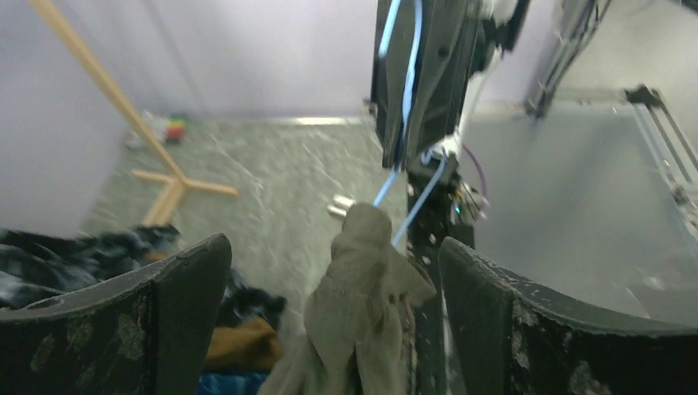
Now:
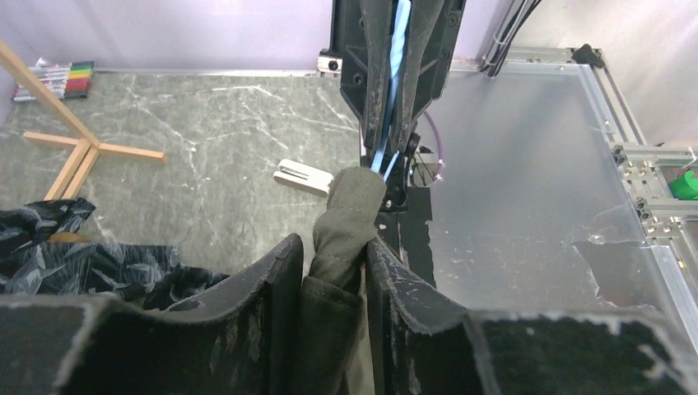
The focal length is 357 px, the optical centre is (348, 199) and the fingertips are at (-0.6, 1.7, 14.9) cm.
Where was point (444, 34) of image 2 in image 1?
[452, 86]
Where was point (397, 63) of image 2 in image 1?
[408, 109]
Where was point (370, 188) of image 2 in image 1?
[372, 216]
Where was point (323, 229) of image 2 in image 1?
[336, 246]
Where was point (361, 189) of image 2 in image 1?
[365, 217]
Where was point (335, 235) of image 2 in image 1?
[344, 250]
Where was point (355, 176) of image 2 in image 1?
[361, 208]
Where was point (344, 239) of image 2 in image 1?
[351, 253]
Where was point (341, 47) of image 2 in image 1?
[377, 97]
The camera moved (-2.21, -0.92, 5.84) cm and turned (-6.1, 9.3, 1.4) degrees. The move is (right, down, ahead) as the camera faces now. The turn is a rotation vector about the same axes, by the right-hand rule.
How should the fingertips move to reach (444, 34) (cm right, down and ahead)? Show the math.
Same point in image 1: (452, 86)
Lens distortion: small
With the camera's turn undone = (452, 86) rotated by (6.1, -9.3, -1.4) degrees = (391, 45)
Parallax in x = 391 - 444 = -53 px
Pixels from centre = 391 - 348 = 43 px
Depth = (focal length * move right - pixels from centre * move ahead) / parallax = (357 * (-2.21) - 43 * 5.84) / (-53) = (-788.97 - 251.12) / (-53) = -1040.09 / (-53) = 19.6 cm
Right of the camera = (x - centre x) * depth / focal length = (444 - 348) * 19.6 / 357 = 5.3 cm
Down from the camera = (y - centre y) * depth / focal length = (34 - 199) * 19.6 / 357 = -9.1 cm
Offset = (right, down, depth) - fingertips = (5.3, -9.1, 19.6) - (-0.6, 1.7, 14.9) = (5.9, -10.8, 4.7) cm
Would closing now pinch that exact spot? no
